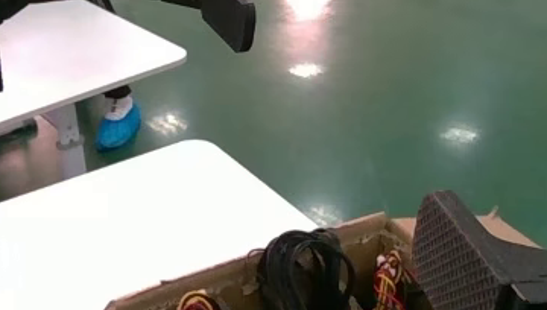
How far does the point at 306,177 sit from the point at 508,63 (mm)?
They're about 1266 mm apart.
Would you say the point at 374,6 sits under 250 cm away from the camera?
No
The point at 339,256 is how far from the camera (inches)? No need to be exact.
Close to 21 in.
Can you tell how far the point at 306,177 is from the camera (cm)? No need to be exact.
Its depth is about 233 cm.
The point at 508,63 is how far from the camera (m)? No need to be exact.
3.09 m from the camera.
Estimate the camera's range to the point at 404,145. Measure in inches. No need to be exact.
Close to 99 in.
